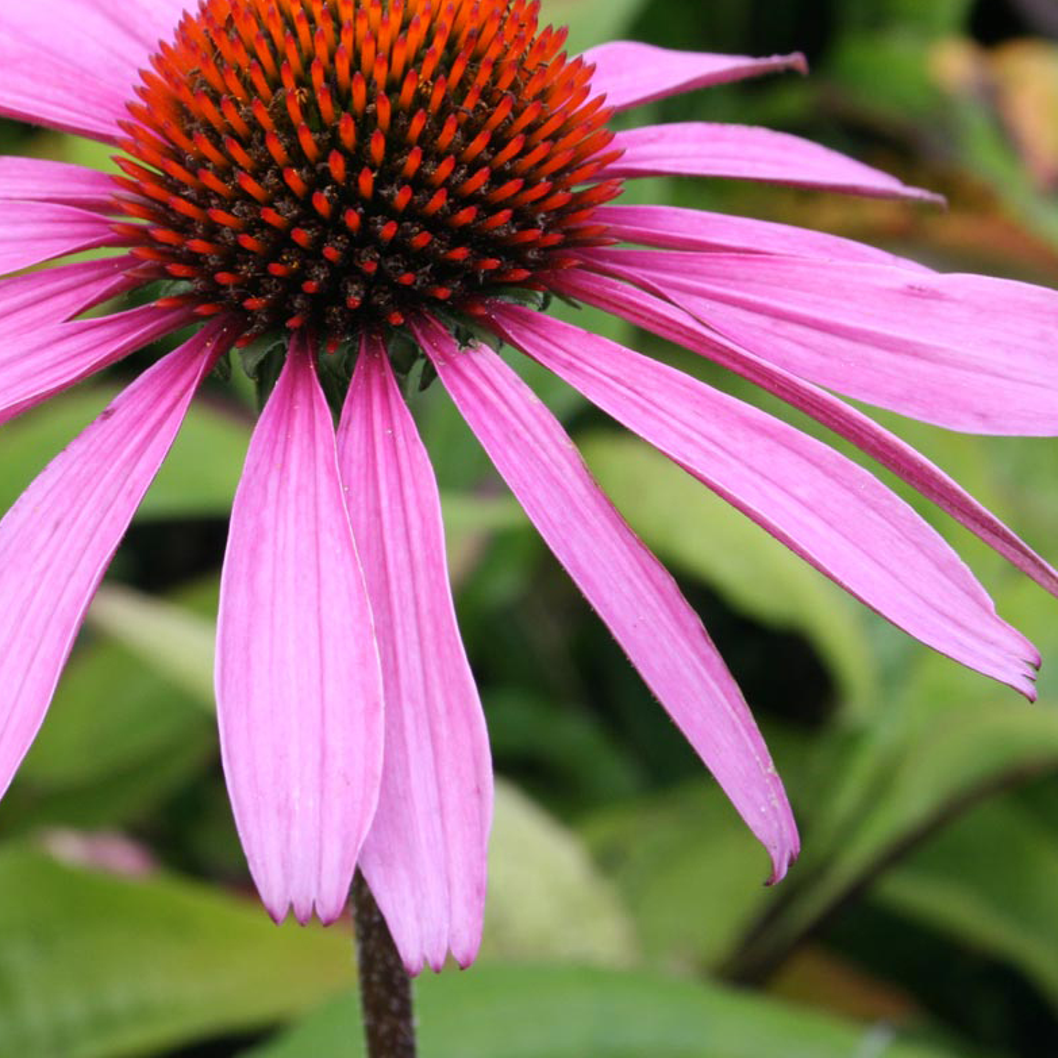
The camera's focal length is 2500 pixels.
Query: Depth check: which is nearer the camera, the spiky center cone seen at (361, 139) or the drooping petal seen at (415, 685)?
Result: The drooping petal
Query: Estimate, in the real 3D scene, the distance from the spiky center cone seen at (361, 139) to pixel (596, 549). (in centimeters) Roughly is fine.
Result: 4cm
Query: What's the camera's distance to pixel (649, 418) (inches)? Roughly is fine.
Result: 7in
